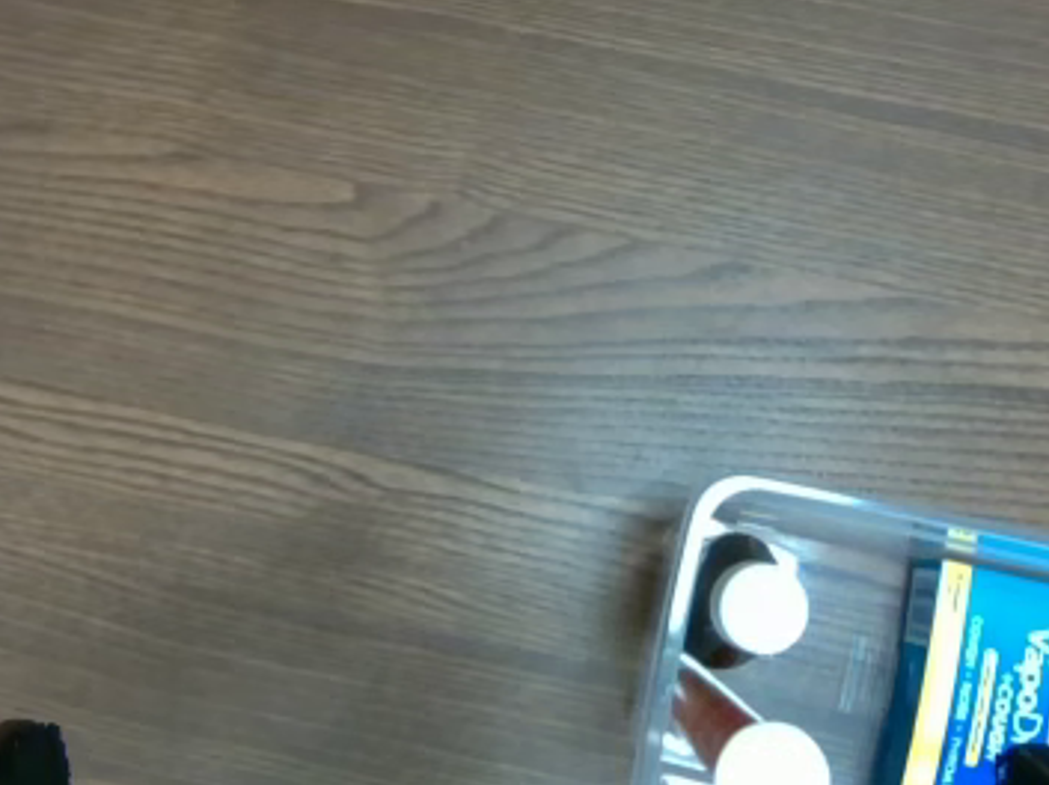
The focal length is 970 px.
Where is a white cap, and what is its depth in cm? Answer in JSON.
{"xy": [774, 771], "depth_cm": 28.6}
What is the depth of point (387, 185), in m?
0.446
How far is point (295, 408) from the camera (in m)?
0.433
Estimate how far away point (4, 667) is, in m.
0.416
